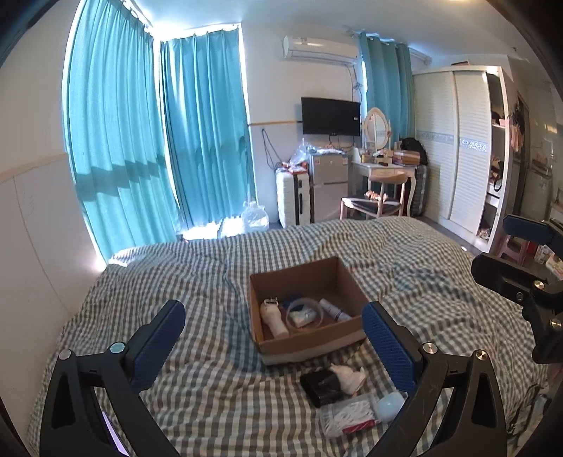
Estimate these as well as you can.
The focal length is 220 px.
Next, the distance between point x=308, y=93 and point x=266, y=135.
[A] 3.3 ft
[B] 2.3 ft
[B] 2.3 ft
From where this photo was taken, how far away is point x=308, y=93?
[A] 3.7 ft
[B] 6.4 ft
[B] 6.4 ft
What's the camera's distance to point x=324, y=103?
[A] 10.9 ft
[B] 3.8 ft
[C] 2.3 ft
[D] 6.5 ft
[D] 6.5 ft
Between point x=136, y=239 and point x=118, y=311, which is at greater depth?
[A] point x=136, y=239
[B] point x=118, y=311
[A] point x=136, y=239
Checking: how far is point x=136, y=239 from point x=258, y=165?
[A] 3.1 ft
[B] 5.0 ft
[B] 5.0 ft
